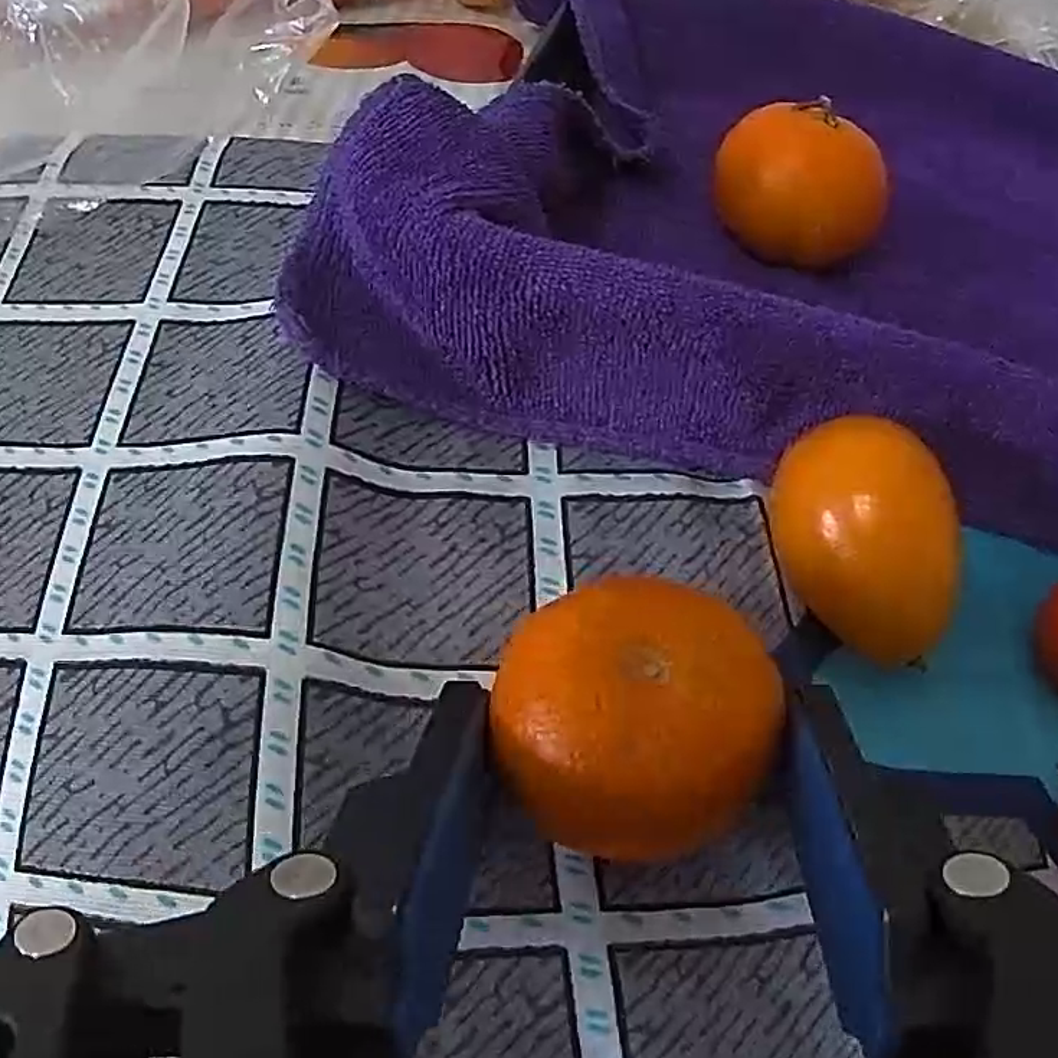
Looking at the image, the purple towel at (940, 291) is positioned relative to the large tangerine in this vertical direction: up.
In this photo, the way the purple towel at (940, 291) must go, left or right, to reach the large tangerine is left.
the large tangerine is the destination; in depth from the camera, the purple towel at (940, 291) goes closer
